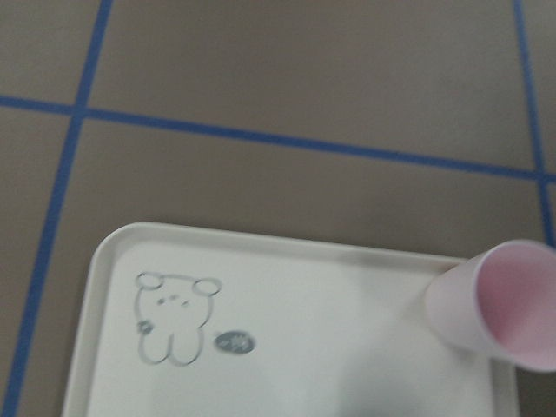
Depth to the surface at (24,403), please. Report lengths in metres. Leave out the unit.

0.265

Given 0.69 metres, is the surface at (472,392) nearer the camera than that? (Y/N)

Y

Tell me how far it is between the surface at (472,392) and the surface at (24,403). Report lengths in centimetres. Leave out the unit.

31.2

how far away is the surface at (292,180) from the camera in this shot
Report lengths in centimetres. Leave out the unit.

33.1

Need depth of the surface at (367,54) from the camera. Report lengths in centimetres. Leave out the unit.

37.5

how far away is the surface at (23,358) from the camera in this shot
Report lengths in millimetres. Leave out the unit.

272

